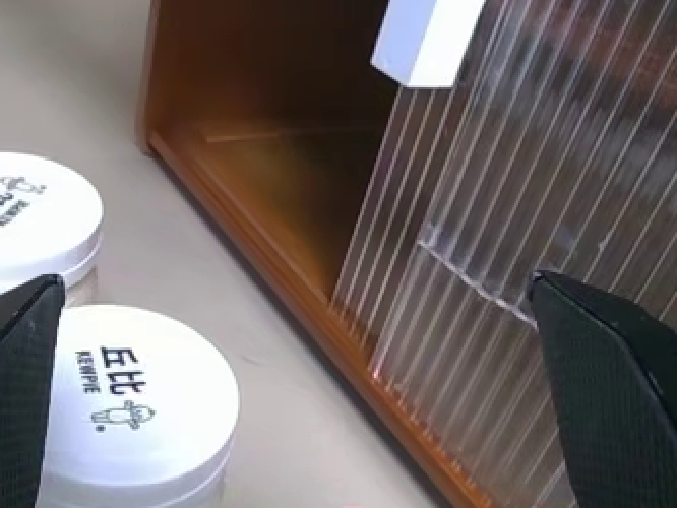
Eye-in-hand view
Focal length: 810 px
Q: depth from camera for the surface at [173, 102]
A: Around 40.7 centimetres
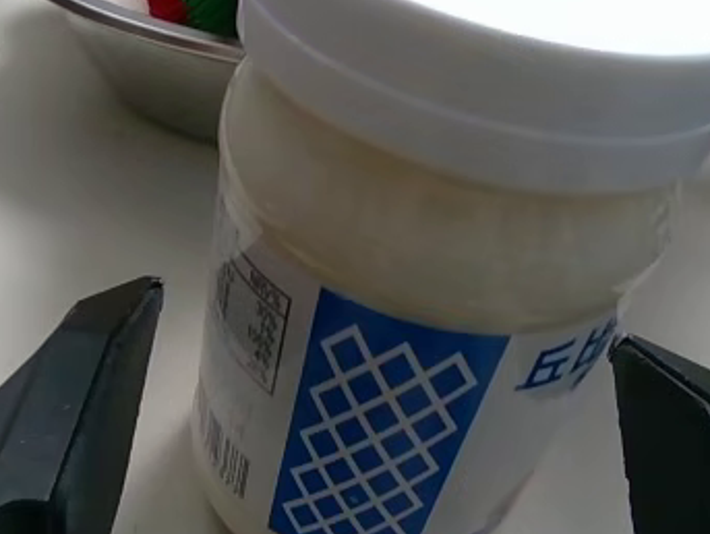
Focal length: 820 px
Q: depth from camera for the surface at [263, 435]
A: Around 11.1 centimetres
